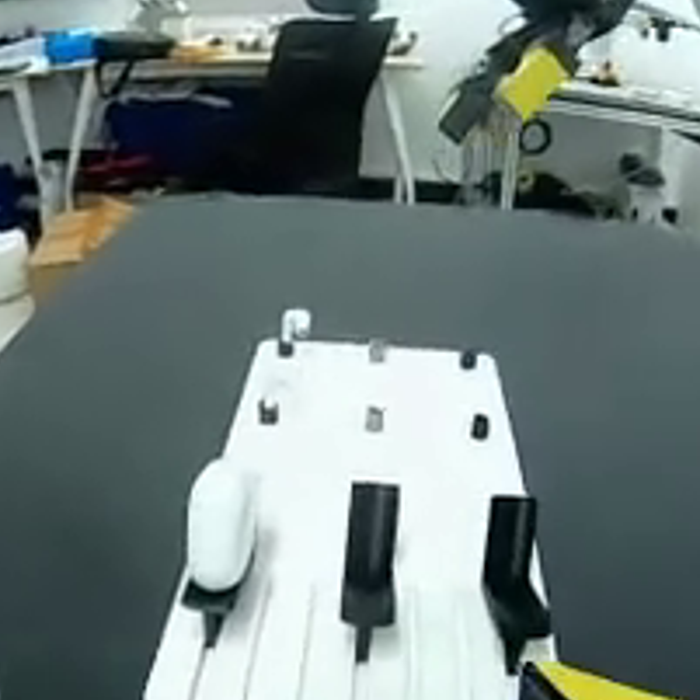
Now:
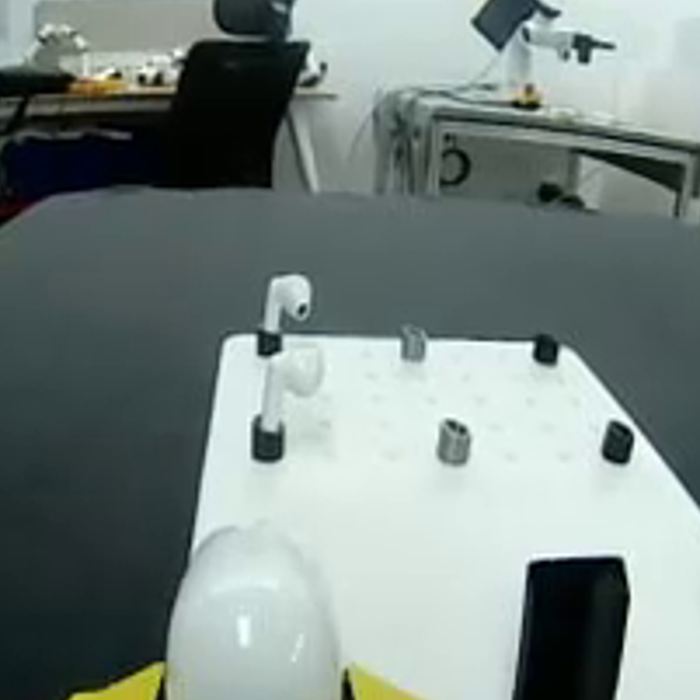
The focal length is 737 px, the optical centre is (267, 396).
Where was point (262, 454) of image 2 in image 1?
[265, 420]
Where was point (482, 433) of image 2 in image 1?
[394, 414]
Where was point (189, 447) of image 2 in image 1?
[226, 413]
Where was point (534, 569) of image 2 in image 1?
[354, 487]
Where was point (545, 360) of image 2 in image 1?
[466, 365]
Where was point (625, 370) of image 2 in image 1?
[529, 375]
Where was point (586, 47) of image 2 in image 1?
[664, 26]
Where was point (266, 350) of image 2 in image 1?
[283, 352]
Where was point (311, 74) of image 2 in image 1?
[401, 44]
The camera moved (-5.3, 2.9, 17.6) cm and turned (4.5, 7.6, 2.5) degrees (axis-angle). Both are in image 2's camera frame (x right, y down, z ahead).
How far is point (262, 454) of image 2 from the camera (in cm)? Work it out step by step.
In image 1: (265, 420)
Lens distortion: small
Without the rotation = (265, 420) rotated by (-4.5, -7.6, -2.5) degrees = (169, 481)
Disparity in x = 169 − 262 = -93 px
Pixels from centre = 169 − 267 = -98 px
Depth = (focal length × move right − pixels from centre × move ahead) / disparity = (737 × (-5.3) − (-98) × 17.6) / (-93) = (-3906.1 − (-1724.8)) / (-93) = -2181.3 / (-93) = 23.5 cm
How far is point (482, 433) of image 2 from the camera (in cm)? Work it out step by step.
In image 1: (394, 414)
Lens distortion: small
Without the rotation = (394, 414) rotated by (-4.5, -7.6, -2.5) degrees = (297, 468)
Disparity in x = 297 − 482 = -185 px
Pixels from centre = 297 − 267 = 30 px
Depth = (focal length × move right − pixels from centre × move ahead) / disparity = (737 × (-5.3) − 30 × 17.6) / (-185) = (-3906.1 − 528) / (-185) = -4434.1 / (-185) = 24.0 cm
